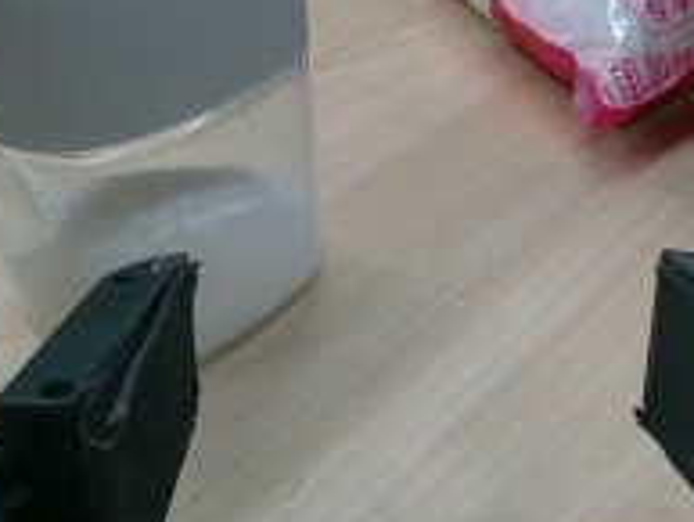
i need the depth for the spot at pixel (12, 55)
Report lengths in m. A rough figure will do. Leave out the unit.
0.13
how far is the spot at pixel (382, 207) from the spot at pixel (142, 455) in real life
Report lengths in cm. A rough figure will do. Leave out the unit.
17
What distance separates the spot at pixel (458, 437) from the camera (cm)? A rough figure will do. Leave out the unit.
17
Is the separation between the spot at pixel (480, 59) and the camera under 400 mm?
yes
